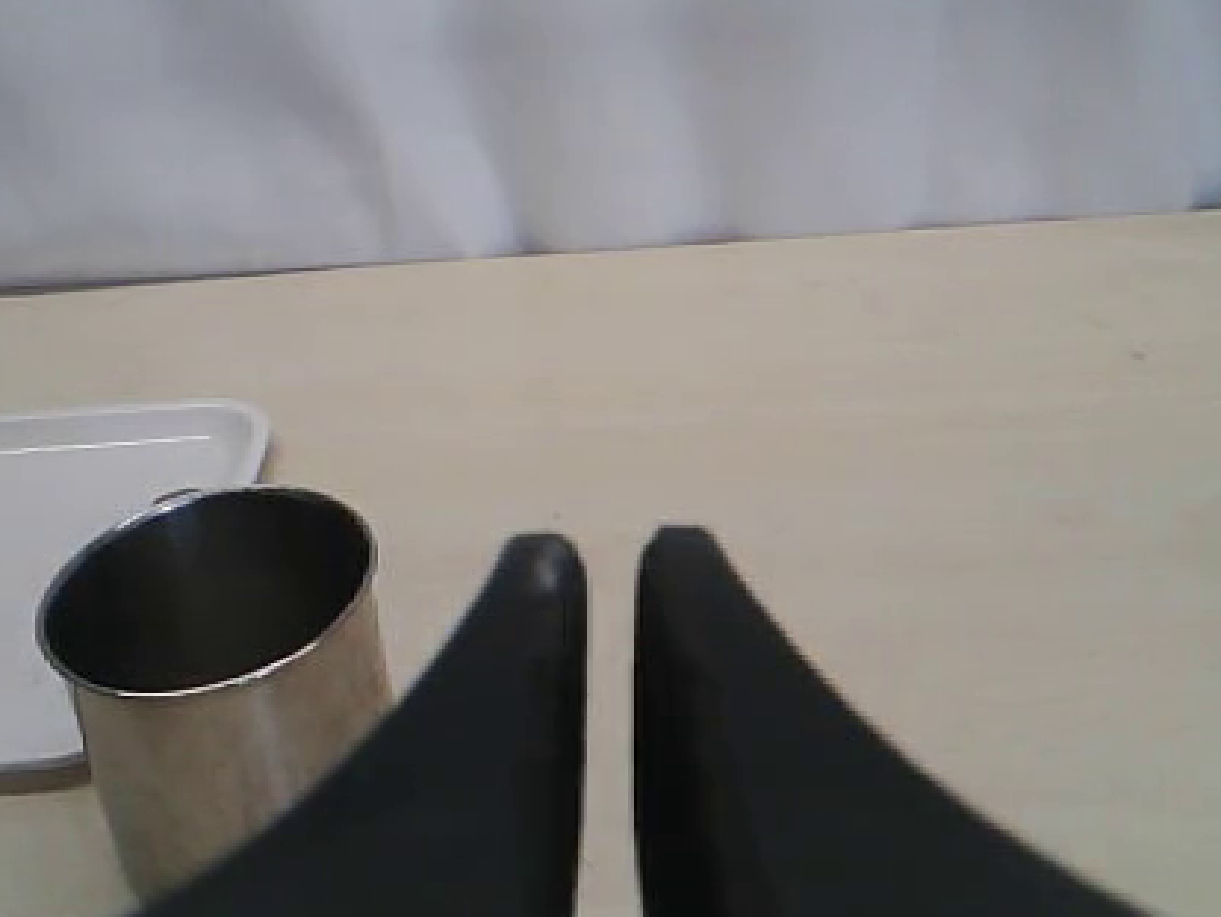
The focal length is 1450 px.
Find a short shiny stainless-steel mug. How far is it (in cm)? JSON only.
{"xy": [213, 629], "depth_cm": 40.9}
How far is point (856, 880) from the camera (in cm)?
6.6
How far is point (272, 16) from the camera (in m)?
0.67
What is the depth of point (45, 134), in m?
0.71
